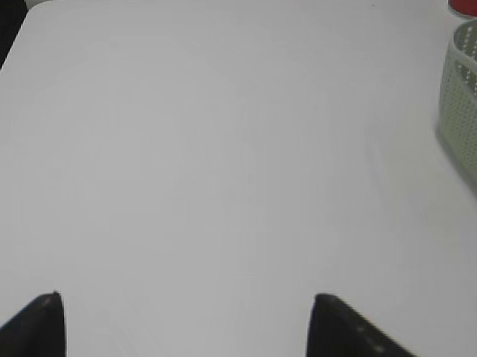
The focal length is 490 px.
**Left or right: which way must the jaws travel to line up with the basket at x=468, y=132?**
right

**What distance along the pointing axis separates the jaws from the basket at x=468, y=132? Measure in inches. Number only.**
10.3

